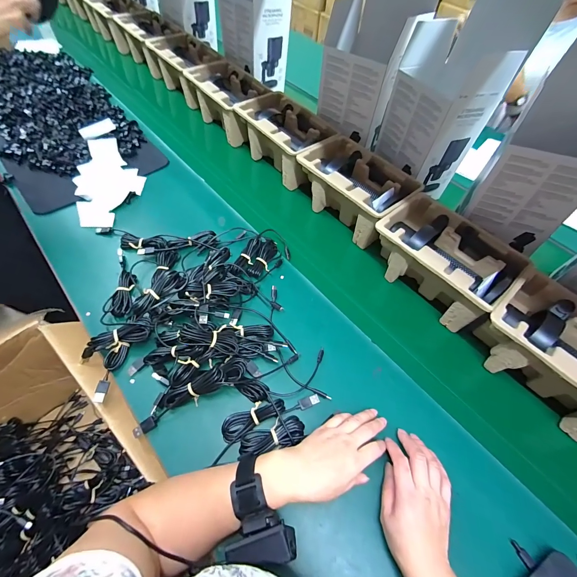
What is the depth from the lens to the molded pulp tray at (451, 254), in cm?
54.3
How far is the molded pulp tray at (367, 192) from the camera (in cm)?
63.1
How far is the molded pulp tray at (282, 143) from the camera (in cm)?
72.3
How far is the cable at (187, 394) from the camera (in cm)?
41.8
